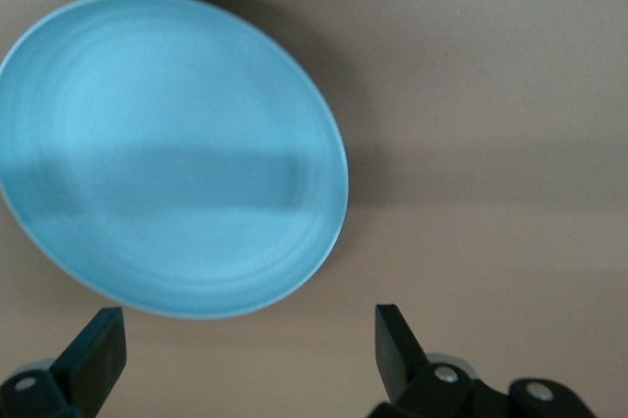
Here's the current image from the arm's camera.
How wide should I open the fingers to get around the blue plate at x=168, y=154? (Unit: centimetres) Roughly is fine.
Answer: 20 centimetres
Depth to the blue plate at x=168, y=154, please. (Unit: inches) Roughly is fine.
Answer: 10 inches
